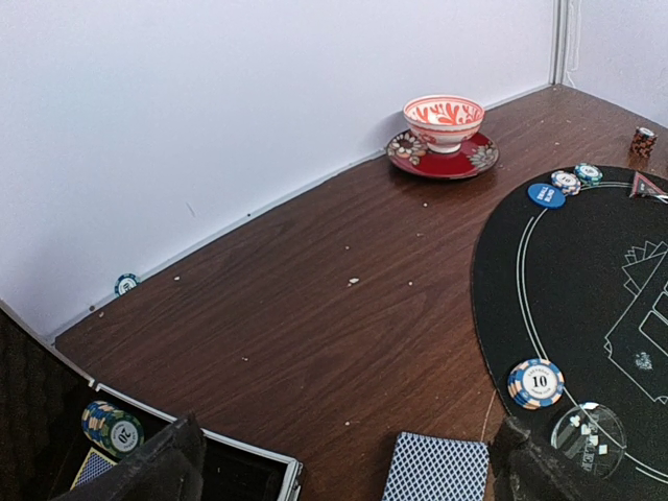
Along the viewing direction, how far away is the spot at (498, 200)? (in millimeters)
392 mm
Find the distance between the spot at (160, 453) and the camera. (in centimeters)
6.9 cm
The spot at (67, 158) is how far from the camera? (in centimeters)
30.0 cm
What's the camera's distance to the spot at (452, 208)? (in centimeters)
39.4 cm
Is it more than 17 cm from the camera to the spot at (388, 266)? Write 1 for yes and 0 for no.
1
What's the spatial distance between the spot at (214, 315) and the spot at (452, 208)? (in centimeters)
28.9 cm
